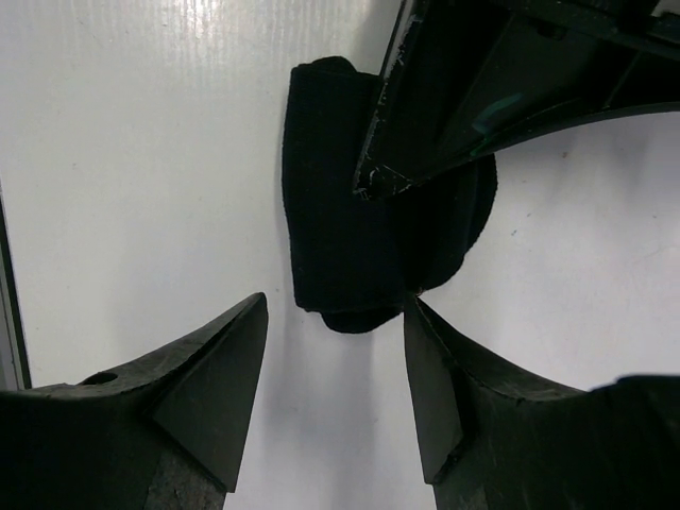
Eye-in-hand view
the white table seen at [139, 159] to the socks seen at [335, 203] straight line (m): 0.081
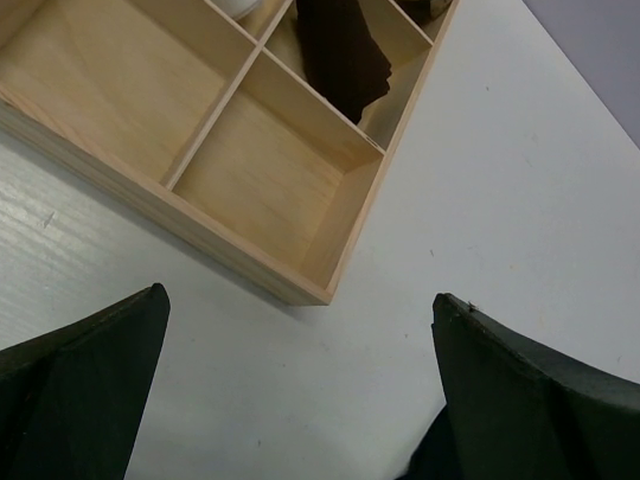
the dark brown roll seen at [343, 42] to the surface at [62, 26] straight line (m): 0.170
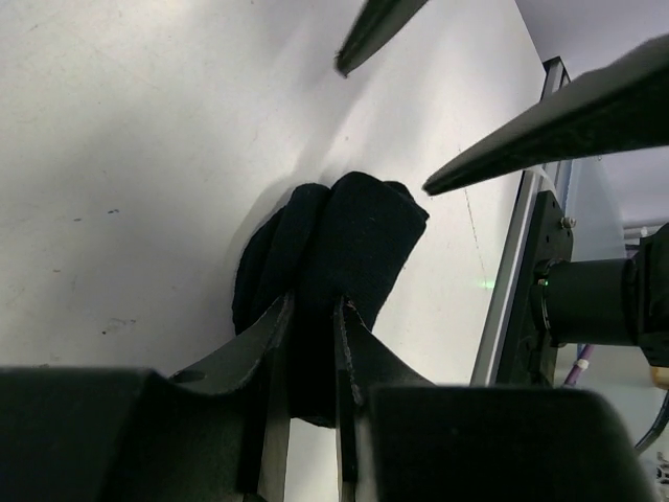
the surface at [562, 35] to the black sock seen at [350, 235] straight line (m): 0.427
